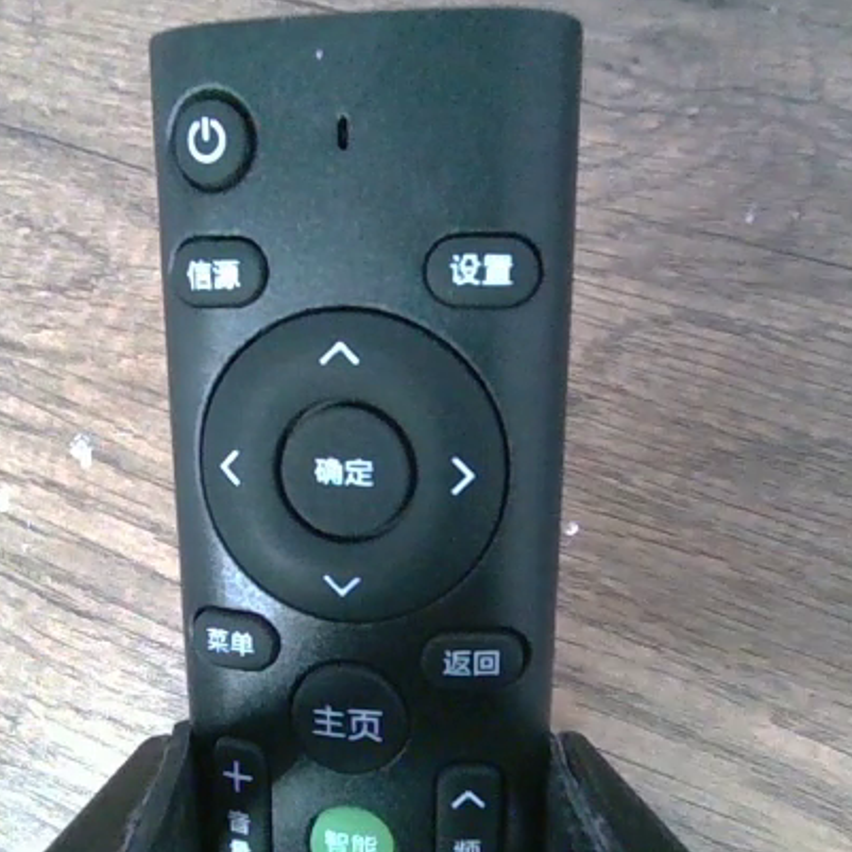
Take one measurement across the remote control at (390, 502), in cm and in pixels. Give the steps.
Actual size ≈ 3.7 cm
Endpoints: (177, 502), (559, 502)
Apparent size = 559 - 177 = 382 px
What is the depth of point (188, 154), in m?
0.073
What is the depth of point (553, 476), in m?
0.078
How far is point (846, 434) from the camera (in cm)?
14.5
